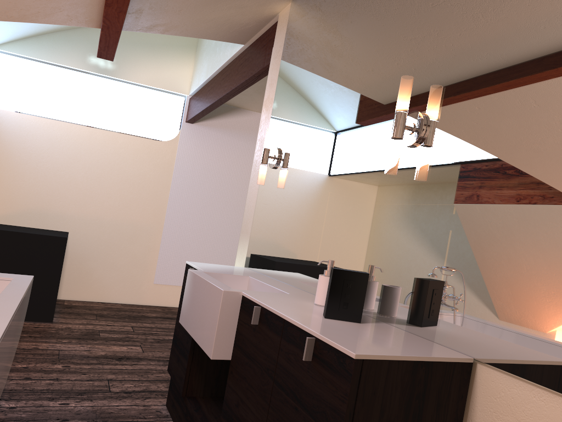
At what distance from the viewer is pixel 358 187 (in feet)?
6.32

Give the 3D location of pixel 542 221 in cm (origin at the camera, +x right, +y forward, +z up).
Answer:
(62, 115, 2)

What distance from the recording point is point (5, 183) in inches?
200

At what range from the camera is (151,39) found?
18.4ft

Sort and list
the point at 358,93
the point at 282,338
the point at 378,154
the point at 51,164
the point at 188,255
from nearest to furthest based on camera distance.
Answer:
the point at 282,338, the point at 378,154, the point at 358,93, the point at 51,164, the point at 188,255

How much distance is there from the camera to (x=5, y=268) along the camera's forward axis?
13.6 ft

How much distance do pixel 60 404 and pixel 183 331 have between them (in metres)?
0.79

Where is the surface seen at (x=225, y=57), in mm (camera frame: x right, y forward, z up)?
(-500, 4412, 1563)

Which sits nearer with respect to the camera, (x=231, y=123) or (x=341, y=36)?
(x=341, y=36)

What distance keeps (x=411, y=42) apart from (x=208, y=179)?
14.3ft

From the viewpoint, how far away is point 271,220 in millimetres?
2696

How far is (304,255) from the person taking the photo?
2256 mm

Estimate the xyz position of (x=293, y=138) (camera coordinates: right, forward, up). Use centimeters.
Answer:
(7, 261, 49)

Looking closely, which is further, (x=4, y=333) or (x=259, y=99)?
(x=259, y=99)

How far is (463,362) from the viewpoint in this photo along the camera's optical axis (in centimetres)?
126

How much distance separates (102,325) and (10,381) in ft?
5.26

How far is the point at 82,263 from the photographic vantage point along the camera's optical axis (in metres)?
5.41

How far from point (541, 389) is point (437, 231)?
1.72ft

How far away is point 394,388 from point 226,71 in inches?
147

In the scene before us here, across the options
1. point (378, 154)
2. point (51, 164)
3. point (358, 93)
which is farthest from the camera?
point (51, 164)

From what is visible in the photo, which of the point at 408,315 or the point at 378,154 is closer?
the point at 408,315

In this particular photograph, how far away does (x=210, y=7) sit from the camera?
2849mm

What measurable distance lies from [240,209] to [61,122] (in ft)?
7.28
